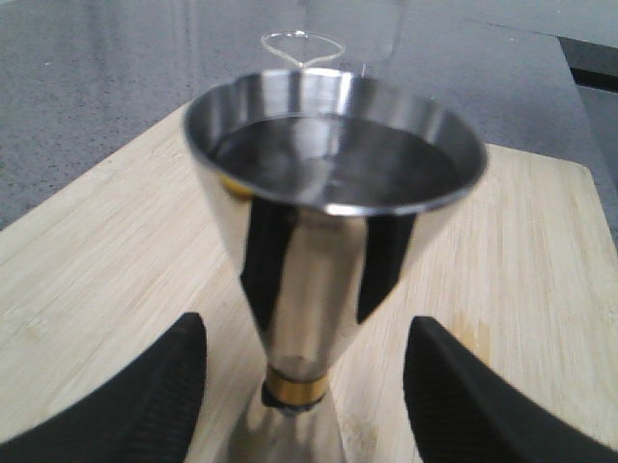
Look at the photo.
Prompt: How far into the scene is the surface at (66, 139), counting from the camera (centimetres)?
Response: 31.8

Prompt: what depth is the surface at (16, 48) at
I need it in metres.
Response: 0.437

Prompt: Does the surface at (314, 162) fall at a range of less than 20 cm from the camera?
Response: Yes.

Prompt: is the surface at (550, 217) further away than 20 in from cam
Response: No.

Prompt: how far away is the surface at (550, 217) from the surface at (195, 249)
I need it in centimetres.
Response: 19.5

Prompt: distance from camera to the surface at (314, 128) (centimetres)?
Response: 9.9

